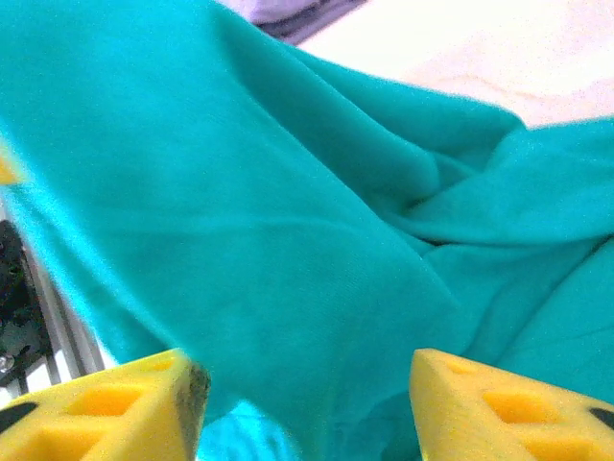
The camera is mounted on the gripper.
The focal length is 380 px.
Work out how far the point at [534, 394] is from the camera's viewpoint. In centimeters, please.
Estimated at 6.9 cm.
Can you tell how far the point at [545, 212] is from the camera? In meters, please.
The point at [545, 212] sits about 0.213 m away.
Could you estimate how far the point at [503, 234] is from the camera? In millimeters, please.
It's about 207 mm away.
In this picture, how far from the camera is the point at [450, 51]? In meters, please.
Looks like 0.363 m.
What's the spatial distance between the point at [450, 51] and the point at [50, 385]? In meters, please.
Best guess: 0.474 m.
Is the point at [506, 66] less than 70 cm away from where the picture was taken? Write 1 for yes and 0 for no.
1
